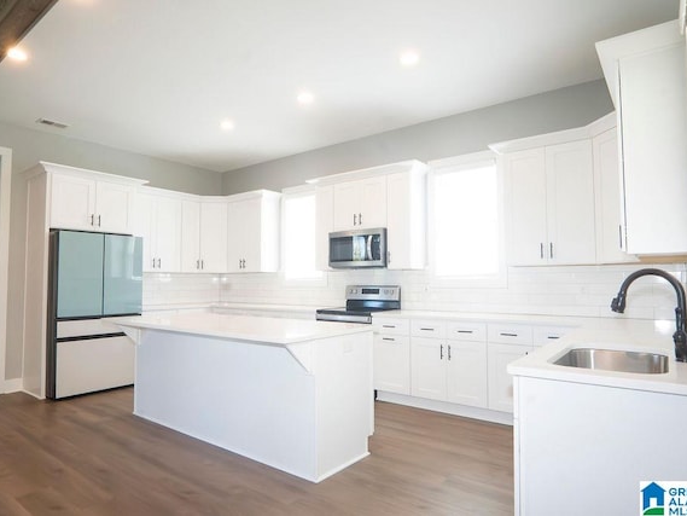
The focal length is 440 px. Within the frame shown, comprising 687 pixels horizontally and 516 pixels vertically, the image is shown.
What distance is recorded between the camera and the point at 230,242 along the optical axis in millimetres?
6424

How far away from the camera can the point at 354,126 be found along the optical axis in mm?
4918

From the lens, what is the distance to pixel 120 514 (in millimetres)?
2275

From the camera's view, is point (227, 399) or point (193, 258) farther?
point (193, 258)

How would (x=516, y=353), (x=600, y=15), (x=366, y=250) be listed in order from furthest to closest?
(x=366, y=250)
(x=516, y=353)
(x=600, y=15)

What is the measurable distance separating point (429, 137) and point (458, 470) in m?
3.34

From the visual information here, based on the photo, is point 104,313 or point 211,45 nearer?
point 211,45

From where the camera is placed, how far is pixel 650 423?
1372 millimetres

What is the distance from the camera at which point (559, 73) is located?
3.64 meters

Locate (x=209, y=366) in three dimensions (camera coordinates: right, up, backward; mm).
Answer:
(-1027, -833, -3337)

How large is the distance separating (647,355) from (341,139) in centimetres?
415

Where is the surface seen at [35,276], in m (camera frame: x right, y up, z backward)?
(-3.36, -0.20, -4.75)

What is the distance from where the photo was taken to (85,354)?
185 inches

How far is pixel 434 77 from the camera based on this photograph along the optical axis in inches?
147

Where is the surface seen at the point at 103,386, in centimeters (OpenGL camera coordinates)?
(-265, -141, -480)

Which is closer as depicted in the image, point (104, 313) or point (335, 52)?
point (335, 52)

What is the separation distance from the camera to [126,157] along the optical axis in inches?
229

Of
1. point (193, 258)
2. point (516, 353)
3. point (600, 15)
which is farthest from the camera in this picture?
point (193, 258)

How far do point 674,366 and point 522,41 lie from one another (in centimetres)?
251

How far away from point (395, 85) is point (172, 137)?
2889 millimetres

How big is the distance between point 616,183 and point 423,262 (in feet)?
6.34

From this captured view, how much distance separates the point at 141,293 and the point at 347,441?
3540 millimetres

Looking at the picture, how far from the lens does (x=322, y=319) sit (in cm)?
478
